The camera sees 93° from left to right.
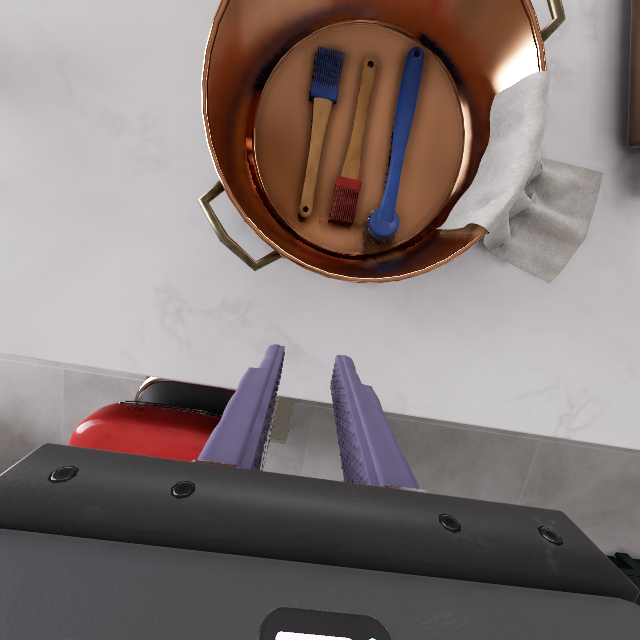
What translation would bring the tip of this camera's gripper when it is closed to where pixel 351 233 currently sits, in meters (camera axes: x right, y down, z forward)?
(0.054, -0.159, 0.234)

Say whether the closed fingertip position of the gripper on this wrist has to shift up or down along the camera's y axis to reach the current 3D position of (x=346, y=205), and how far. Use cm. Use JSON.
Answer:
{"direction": "up", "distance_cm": 19.3}

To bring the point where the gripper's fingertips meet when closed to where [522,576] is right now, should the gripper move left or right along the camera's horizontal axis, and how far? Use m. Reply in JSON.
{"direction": "right", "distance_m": 0.047}

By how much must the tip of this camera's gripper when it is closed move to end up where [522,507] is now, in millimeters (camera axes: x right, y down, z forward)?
(59, 16, -130)

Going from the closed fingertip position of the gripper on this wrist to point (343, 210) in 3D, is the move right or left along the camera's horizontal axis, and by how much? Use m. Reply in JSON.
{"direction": "right", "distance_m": 0.041}

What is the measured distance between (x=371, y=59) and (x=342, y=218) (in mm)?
201

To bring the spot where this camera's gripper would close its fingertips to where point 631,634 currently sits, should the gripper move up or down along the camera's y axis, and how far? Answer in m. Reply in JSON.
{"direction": "down", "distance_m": 0.021}

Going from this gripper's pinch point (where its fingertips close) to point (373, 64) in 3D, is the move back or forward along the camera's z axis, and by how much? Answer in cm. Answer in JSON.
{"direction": "forward", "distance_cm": 18.5}

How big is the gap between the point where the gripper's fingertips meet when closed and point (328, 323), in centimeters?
26.5

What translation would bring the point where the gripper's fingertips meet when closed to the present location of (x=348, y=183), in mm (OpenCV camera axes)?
(48, -221, 209)

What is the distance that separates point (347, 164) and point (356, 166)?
0.042 ft

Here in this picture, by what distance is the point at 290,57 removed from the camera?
39.4 cm

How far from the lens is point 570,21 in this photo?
399 millimetres

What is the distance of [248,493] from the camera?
0.065 m

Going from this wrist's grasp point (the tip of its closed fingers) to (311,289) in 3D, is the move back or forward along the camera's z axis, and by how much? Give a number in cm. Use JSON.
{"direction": "forward", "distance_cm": 25.1}

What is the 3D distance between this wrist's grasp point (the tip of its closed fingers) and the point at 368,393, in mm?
64

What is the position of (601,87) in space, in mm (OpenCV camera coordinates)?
(390, -322, 415)

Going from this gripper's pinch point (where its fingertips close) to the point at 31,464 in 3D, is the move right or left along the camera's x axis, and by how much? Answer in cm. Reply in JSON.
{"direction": "left", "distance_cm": 5.2}

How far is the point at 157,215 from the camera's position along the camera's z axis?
42.9cm

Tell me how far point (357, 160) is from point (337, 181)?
39 millimetres
